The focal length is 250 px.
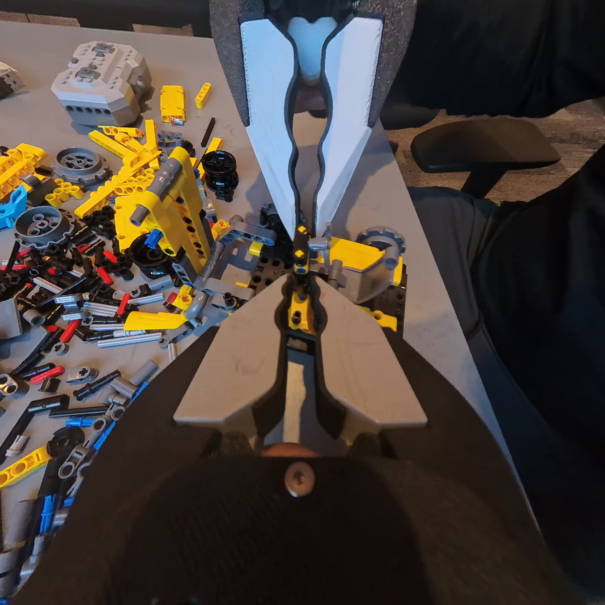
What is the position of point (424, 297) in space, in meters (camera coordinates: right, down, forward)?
(0.103, -0.004, 0.213)

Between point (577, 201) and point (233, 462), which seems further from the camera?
point (577, 201)

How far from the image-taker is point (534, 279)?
0.26 meters

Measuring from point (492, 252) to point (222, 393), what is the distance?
0.37m

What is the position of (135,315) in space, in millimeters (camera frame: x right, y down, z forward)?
(-114, 9, 173)

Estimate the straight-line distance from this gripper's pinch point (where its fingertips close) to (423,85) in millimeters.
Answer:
260

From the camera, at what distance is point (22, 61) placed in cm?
29.5

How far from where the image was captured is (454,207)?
386 mm

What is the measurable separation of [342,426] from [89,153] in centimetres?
30.3

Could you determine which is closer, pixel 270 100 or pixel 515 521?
pixel 515 521

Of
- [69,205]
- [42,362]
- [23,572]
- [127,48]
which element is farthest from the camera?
[127,48]

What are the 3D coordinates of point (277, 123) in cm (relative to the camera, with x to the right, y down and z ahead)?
(-1.3, -9.1, 12.9)

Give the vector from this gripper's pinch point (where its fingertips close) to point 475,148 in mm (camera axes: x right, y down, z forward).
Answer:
(253, -210, 218)

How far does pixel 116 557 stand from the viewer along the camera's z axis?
0.133ft

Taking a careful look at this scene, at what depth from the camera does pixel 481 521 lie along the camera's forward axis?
0.04 meters

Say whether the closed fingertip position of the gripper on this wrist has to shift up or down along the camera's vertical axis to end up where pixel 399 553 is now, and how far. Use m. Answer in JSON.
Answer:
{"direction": "down", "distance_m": 0.055}

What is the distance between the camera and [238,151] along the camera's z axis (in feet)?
0.88

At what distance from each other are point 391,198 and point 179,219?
0.21m

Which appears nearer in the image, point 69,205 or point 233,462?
point 233,462

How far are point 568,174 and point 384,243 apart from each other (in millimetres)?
2061

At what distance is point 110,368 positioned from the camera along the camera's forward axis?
165 mm

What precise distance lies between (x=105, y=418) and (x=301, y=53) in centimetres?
23.1

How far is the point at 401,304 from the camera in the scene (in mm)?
167

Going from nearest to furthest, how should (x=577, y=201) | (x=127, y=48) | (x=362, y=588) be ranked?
(x=362, y=588)
(x=577, y=201)
(x=127, y=48)

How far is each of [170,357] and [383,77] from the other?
0.641 feet

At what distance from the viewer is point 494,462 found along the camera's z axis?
56 mm

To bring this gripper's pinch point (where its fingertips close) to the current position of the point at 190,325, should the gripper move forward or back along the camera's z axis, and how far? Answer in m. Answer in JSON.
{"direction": "forward", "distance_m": 0.026}
